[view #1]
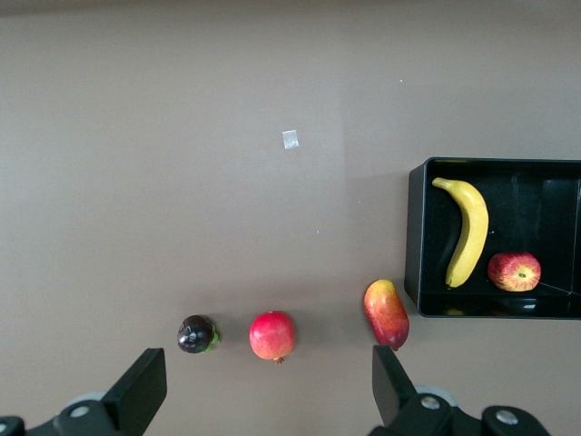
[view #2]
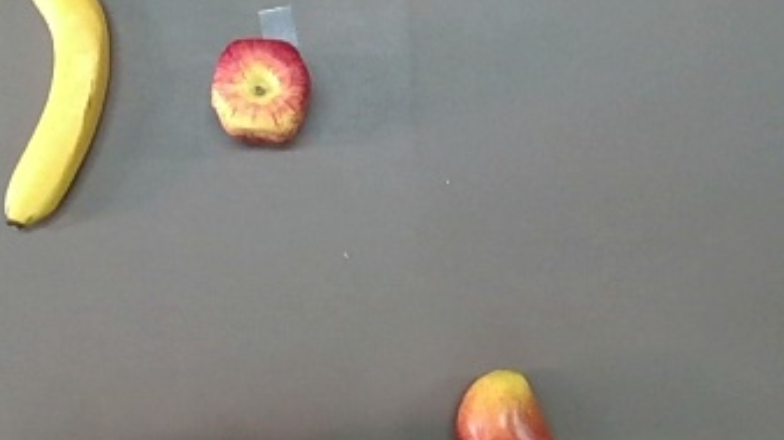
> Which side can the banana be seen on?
Left.
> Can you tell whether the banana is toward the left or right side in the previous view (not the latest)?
Right.
